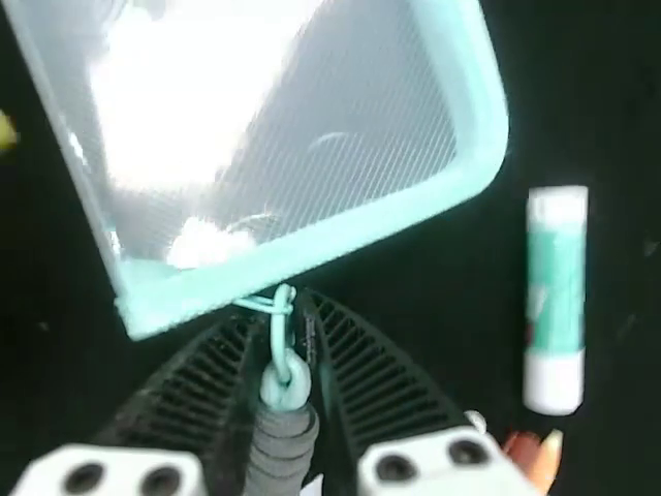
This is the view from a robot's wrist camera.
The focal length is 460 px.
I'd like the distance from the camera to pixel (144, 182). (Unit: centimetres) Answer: Around 13.7 cm
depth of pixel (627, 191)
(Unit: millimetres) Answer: Around 187 mm
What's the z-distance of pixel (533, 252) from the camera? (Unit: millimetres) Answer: Around 169 mm
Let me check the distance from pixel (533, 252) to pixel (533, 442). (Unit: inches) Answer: Around 2.9 in
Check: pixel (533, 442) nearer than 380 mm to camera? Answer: Yes
